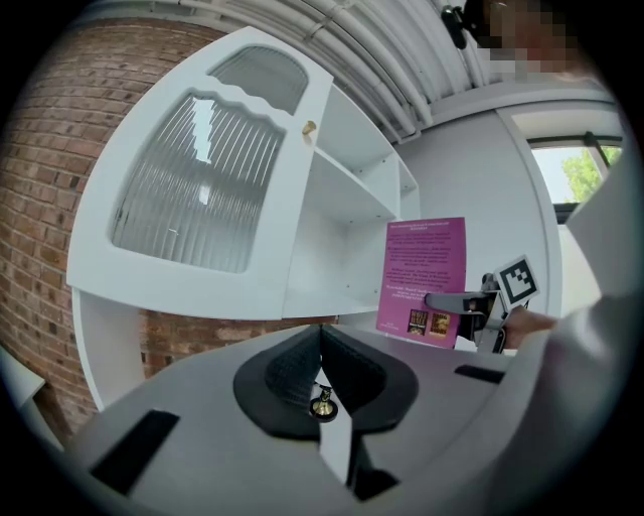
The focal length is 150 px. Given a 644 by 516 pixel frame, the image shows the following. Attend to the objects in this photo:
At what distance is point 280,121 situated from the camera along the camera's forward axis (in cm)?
20.0

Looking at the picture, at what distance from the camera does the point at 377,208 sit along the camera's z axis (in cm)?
46.1

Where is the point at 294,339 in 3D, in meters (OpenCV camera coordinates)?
(-0.017, 0.052, 0.086)

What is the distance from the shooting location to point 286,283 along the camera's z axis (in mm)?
213

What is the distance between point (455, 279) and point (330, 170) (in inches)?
13.27

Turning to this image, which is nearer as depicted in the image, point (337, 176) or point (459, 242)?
point (459, 242)

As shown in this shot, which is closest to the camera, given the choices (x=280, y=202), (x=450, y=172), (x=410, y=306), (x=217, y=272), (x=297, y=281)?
(x=217, y=272)

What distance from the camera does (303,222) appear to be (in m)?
0.531

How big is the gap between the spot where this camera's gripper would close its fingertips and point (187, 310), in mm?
159

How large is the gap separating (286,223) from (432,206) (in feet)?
3.591

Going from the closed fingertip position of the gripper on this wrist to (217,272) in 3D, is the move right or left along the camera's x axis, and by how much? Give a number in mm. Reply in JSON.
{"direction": "left", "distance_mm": 129}

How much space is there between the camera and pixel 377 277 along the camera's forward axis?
0.509 metres

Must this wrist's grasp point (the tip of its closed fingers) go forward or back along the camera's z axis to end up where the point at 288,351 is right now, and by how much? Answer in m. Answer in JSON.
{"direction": "back", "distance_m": 0.037}

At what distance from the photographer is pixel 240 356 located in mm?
65

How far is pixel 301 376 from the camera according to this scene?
0.261ft

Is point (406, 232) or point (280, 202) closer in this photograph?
point (280, 202)

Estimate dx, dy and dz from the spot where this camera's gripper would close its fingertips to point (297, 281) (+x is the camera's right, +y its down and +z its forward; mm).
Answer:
(-91, 38, 407)

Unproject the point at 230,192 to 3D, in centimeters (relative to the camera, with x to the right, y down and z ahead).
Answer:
(-11.6, -8.0, 17.0)

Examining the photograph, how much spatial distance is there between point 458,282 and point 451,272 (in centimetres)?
2.2

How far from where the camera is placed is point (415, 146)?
1.026 metres

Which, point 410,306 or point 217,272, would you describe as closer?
point 217,272

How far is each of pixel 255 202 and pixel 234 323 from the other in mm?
420

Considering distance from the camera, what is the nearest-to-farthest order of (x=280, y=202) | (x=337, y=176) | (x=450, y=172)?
(x=280, y=202)
(x=337, y=176)
(x=450, y=172)

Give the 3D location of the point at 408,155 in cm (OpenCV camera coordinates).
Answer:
(75.4, -86.6, 107.5)

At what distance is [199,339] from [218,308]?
0.371 meters

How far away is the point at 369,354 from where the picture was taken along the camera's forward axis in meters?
0.067

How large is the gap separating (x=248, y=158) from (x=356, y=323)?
0.593m
